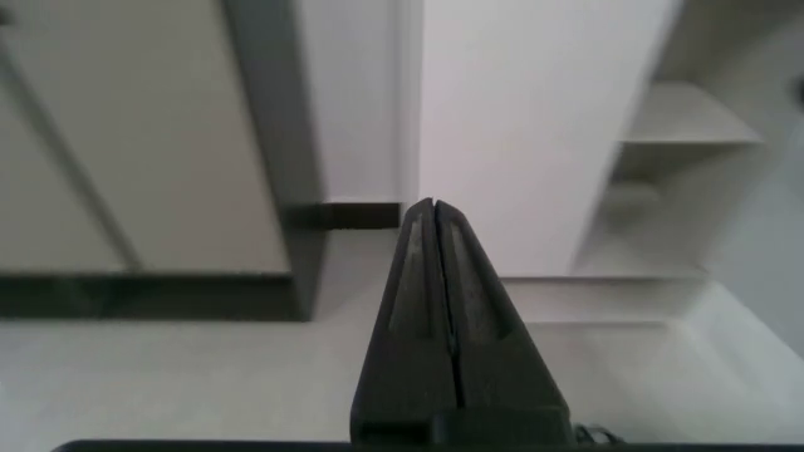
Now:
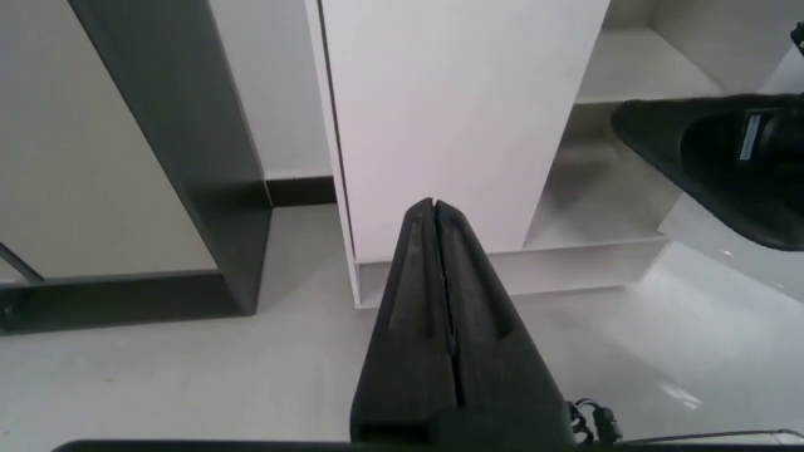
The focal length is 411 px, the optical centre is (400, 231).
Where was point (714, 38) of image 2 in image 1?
[753, 92]
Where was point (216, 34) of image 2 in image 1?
[305, 73]
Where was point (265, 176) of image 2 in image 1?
[330, 199]
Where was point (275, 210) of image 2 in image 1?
[333, 231]
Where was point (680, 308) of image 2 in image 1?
[723, 349]
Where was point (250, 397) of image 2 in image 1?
[305, 396]
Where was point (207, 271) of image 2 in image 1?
[280, 274]
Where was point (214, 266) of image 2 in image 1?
[287, 269]
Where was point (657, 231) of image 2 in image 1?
[698, 266]
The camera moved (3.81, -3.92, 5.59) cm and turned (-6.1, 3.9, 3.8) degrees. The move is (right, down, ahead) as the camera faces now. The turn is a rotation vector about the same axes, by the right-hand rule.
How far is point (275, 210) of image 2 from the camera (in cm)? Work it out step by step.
Match in image 1: (333, 231)
Lens distortion: small
With the camera's turn undone = (333, 231) rotated by (6.1, -3.9, -3.8) degrees = (302, 192)
Disparity in x = 302 - 275 = 27 px
Pixels from centre = 302 - 400 = -98 px
Depth = (focal length · move right - pixels from centre · move ahead) / disparity = (411 · 3.81 - (-98) · 5.59) / 27 = (1565.91 - (-547.82)) / 27 = 2113.73 / 27 = 78.3 cm
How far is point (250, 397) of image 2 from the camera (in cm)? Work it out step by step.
Match in image 1: (305, 396)
Lens distortion: small
With the camera's turn undone = (305, 396) rotated by (6.1, -3.9, -3.8) degrees = (289, 356)
Disparity in y = 356 - 397 = -41 px
Pixels from centre = 356 - 231 = 125 px
Depth = (focal length · move down - pixels from centre · move ahead) / disparity = (411 · (-3.92) - 125 · 5.59) / (-41) = (-1611.12 - 698.75) / (-41) = -2309.87 / (-41) = 56.3 cm
